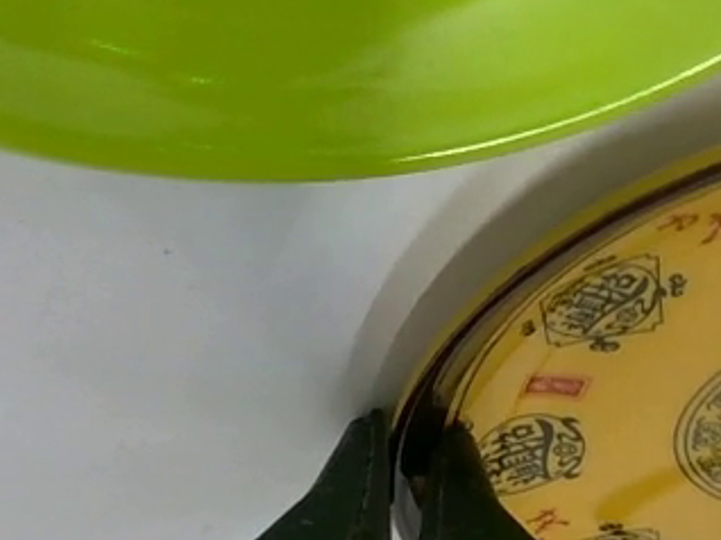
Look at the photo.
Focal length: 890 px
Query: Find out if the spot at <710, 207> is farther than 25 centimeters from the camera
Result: no
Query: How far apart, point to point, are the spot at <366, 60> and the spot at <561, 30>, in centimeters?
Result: About 2.0 centimeters.
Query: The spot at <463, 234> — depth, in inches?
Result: 4.7 inches from the camera.
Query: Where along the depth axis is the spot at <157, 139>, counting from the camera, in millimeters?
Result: Depth: 89 millimeters.
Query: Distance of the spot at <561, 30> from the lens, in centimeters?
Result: Close to 9.0 centimeters.
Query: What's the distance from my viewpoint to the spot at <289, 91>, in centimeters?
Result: It's about 9.1 centimeters away.
